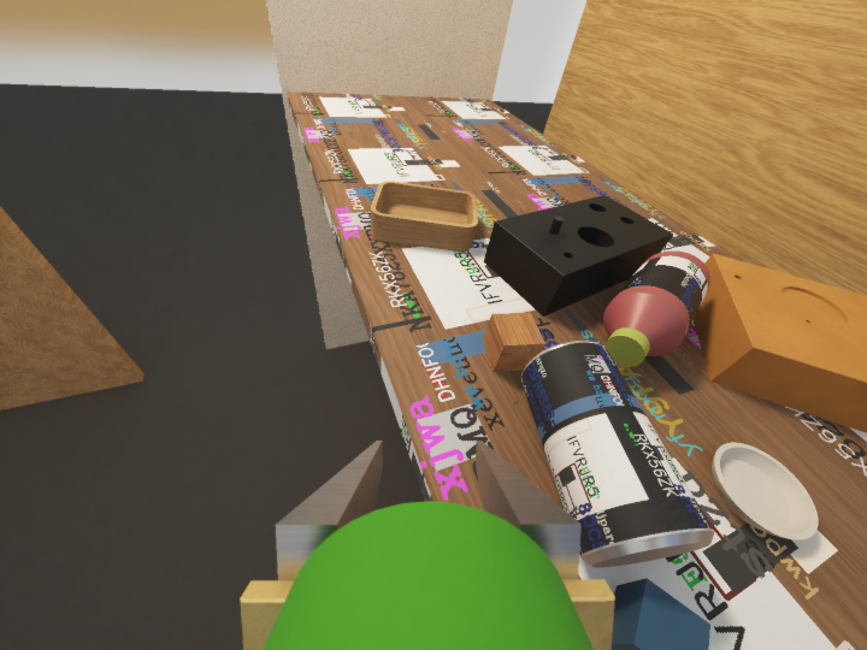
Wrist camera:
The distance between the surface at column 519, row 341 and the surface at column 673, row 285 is 15.0 centimeters.
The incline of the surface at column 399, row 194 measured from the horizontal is 90°.
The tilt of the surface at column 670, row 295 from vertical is 85°.
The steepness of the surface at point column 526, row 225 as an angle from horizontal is 0°.
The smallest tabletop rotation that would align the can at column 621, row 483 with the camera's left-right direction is 83°.
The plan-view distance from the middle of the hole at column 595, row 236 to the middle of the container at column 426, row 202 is 19.5 centimeters.
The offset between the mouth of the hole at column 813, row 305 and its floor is 0.3 centimeters.
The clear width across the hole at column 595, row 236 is 3.9 centimeters.
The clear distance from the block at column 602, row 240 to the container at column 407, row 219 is 2.6 centimeters.
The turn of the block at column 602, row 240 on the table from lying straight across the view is 32°.
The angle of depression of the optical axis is 46°.
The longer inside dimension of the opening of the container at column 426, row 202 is 11.4 centimeters.
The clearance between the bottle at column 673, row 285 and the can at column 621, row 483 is 3.2 centimeters.
